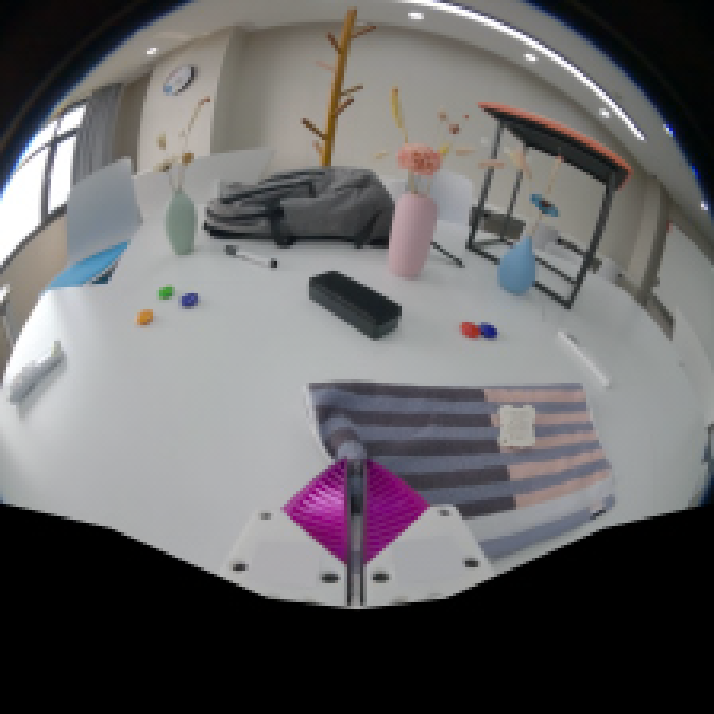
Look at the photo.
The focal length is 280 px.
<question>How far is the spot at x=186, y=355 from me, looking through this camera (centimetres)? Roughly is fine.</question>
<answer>Around 28 centimetres.</answer>
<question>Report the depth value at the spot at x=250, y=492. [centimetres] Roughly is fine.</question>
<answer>Around 18 centimetres.</answer>
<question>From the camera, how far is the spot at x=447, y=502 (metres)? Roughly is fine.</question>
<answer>Around 0.18 metres.</answer>
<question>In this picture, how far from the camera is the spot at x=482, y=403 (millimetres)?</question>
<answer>Around 262 millimetres.</answer>
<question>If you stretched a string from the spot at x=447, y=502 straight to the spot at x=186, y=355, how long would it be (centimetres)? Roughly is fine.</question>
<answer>Around 30 centimetres.</answer>
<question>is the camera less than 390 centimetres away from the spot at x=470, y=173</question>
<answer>Yes.</answer>
